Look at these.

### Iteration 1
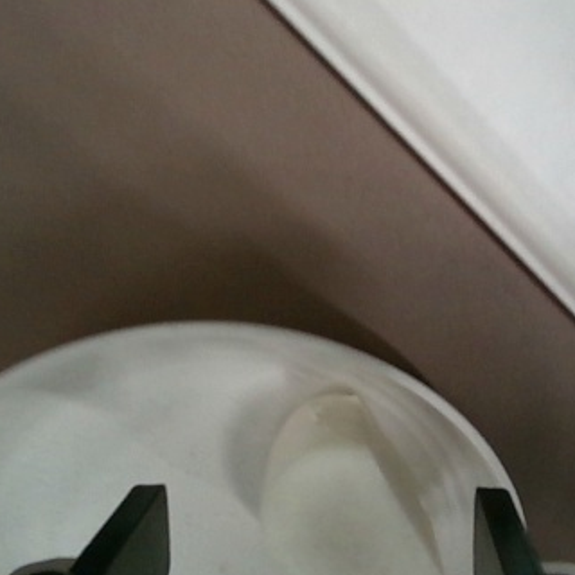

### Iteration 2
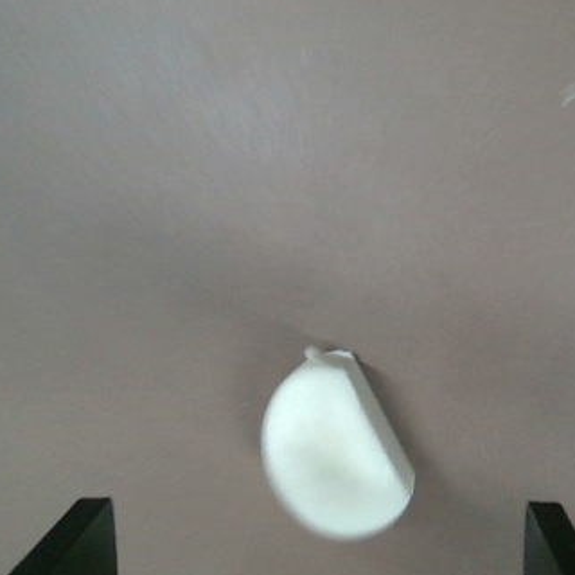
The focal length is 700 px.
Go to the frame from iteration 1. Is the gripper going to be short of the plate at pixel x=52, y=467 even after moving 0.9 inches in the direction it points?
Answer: yes
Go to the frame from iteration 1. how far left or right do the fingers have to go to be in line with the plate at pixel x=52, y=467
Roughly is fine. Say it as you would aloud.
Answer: three inches left
